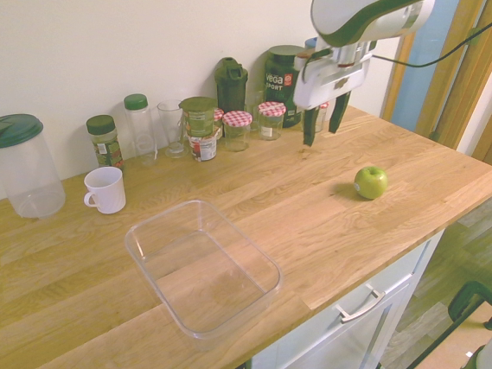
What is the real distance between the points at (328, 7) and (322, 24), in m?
0.023
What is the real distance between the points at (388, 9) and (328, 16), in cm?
7.8
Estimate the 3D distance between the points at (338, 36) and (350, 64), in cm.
16.9
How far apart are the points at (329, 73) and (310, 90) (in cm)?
5.7
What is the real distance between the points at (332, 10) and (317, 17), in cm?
2.6
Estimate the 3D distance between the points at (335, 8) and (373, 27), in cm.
5.9
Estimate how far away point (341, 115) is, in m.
0.718
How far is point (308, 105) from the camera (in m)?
0.600
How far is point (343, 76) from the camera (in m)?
0.635
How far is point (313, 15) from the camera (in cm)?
47.2
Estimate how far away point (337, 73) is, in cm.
62.1
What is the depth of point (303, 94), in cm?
59.1
